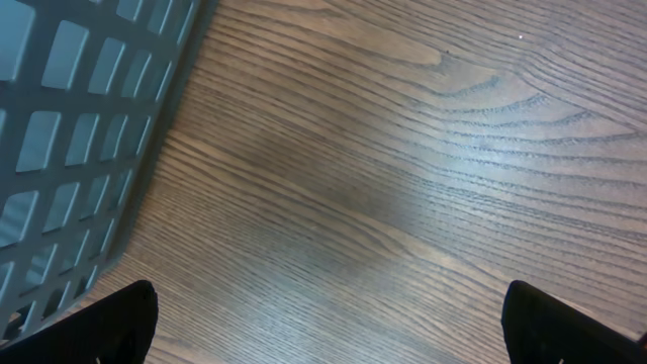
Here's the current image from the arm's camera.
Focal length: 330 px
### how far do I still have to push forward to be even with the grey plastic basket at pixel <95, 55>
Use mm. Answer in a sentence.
Counting only the direction the gripper points, the grey plastic basket at pixel <95, 55> is ahead of the jaw tips by 81 millimeters.

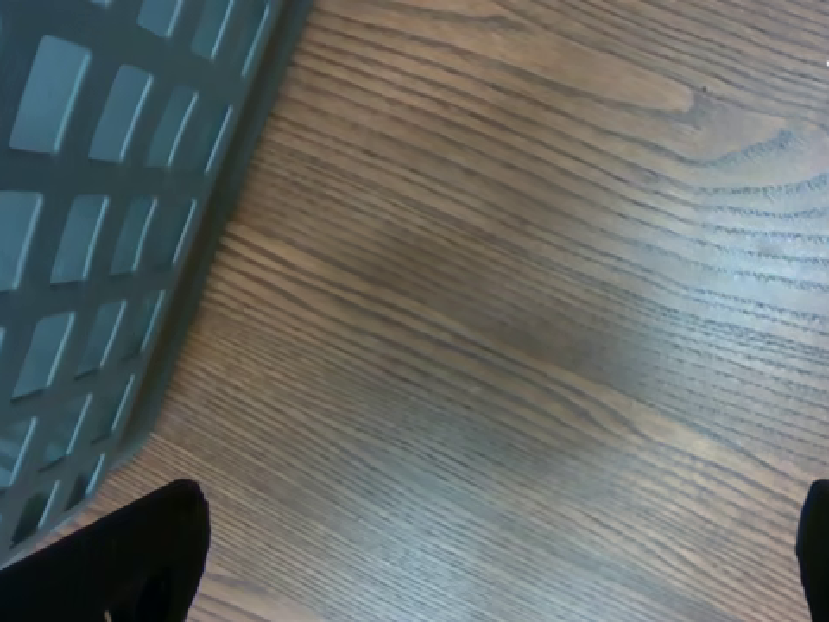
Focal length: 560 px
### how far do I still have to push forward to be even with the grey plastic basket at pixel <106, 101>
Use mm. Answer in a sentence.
Counting only the direction the gripper points, the grey plastic basket at pixel <106, 101> is ahead of the jaw tips by 83 millimeters.

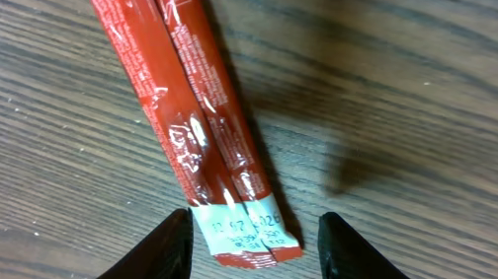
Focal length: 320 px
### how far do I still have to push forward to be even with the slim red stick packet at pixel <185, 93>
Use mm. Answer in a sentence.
Counting only the direction the gripper points, the slim red stick packet at pixel <185, 93> is ahead of the jaw tips by 13 millimeters.

